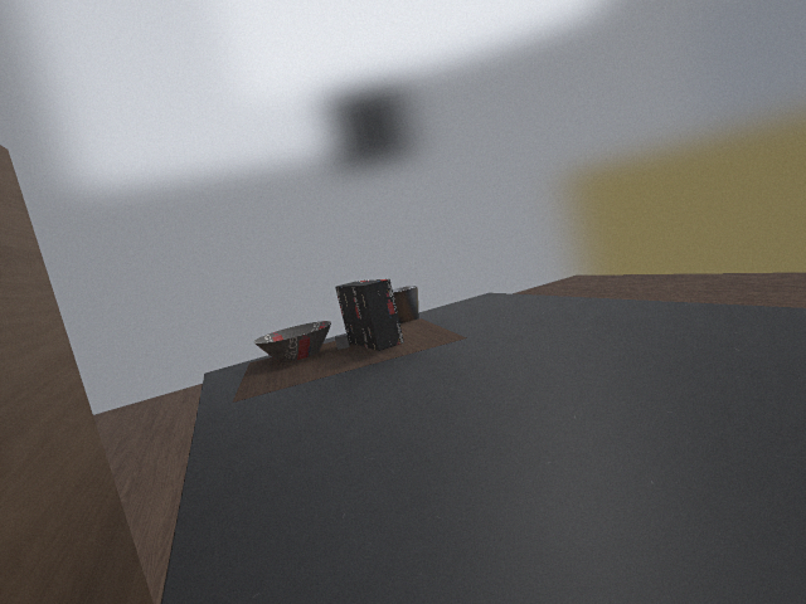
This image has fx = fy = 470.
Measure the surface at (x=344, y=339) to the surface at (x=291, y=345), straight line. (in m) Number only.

0.108

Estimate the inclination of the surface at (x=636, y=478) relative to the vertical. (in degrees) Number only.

90

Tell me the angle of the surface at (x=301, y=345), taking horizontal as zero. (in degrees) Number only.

54

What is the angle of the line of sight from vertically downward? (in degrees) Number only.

83

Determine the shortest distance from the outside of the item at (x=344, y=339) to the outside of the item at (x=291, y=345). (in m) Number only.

0.019

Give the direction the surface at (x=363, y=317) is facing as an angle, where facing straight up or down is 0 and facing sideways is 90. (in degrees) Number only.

90

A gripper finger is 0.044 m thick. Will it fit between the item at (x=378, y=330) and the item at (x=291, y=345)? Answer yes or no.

no

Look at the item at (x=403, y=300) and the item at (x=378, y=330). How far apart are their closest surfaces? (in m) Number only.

0.093

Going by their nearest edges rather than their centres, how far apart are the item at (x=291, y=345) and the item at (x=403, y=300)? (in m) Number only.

0.161

